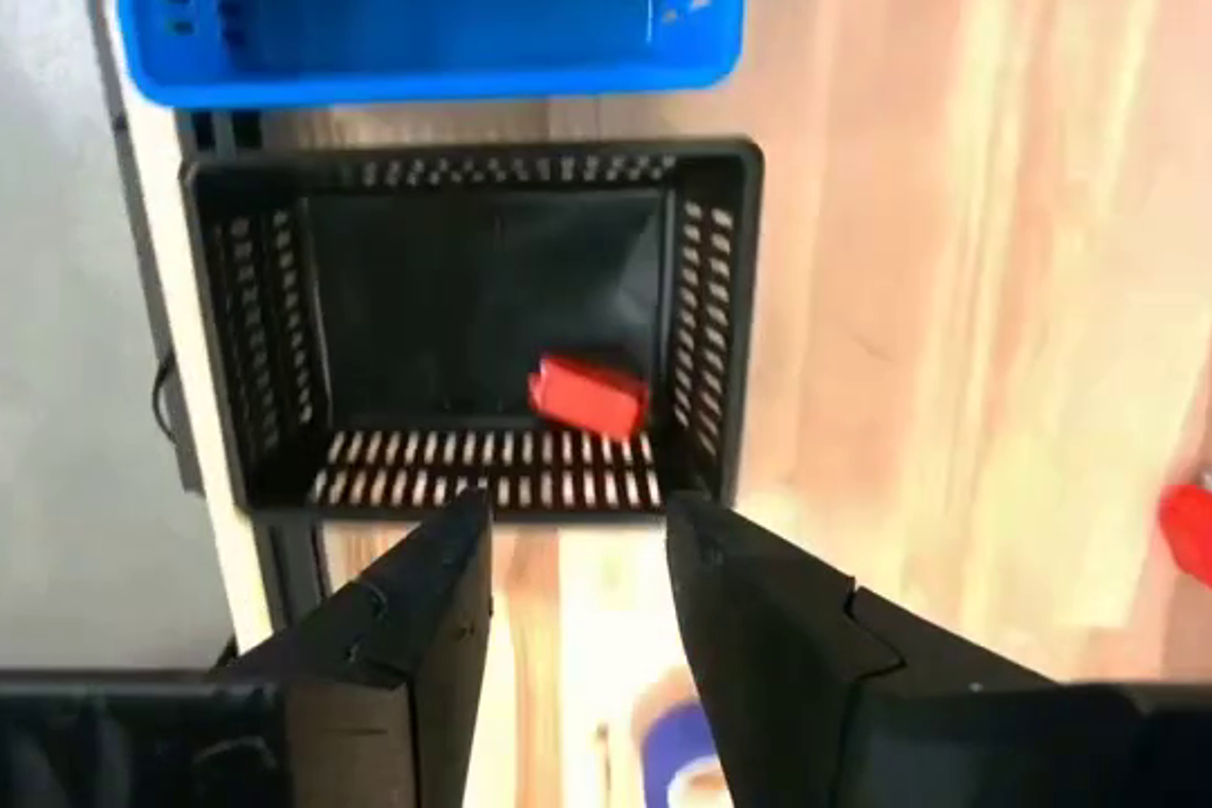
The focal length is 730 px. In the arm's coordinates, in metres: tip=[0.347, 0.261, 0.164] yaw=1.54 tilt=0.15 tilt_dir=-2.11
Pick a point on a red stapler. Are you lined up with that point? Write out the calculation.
Red stapler: at (586, 391)
Going straight down, the gripper lands at: (608, 347)
Gap right in the image ≈ -0.007 m
Gap up in the image ≈ -0.010 m
Image right, in the arm's axes = (cos(yaw), sin(yaw)) = (cos(1.54), sin(1.54)) = (0.031, 1.000)
Image up, in the arm's axes = (-sin(yaw), cos(yaw)) = (-1.000, 0.031)
Move = gap right · image right + gap up · image up = -0.007 · (0.031, 1.000) + (-0.010) · (-1.000, 0.031) = (0.010, -0.007) m
Target = tip + move = (0.347, 0.261) + (0.010, -0.007) = (0.357, 0.254) m
Length of the move = √(0.010² + (-0.007)²) = 0.012 m
Lined up (within 0.02 m)? 0.012 < 0.02, so yes
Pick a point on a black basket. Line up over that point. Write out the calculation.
Black basket: at (248, 337)
Going straight down, the gripper lands at: (608, 347)
Gap right in the image ≈ -0.109 m
Gap up in the image ≈ 0.011 m
Image right, in the arm's axes = (cos(yaw), sin(yaw)) = (cos(1.54), sin(1.54)) = (0.031, 1.000)
Image up, in the arm's axes = (-sin(yaw), cos(yaw)) = (-1.000, 0.031)
Move = gap right · image right + gap up · image up = -0.109 · (0.031, 1.000) + 0.011 · (-1.000, 0.031) = (-0.014, -0.109) m
Target = tip + move = (0.347, 0.261) + (-0.014, -0.109) = (0.333, 0.152) m
Length of the move = √((-0.014)² + (-0.109)²) = 0.110 m
Already lined up (within 0.02 m)? 0.110 ≥ 0.02, so no
